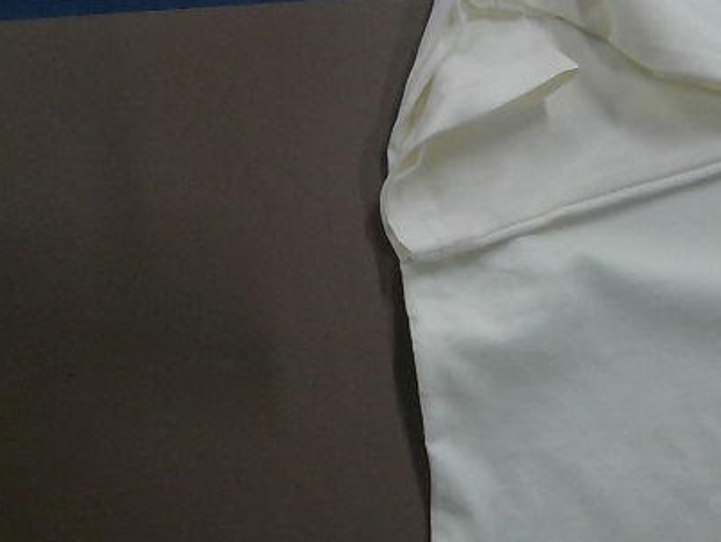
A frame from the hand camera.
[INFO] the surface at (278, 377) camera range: 290 millimetres
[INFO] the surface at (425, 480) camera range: 288 millimetres
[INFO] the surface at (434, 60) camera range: 302 millimetres
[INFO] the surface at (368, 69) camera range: 305 millimetres
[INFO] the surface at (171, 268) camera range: 293 millimetres
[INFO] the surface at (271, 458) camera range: 287 millimetres
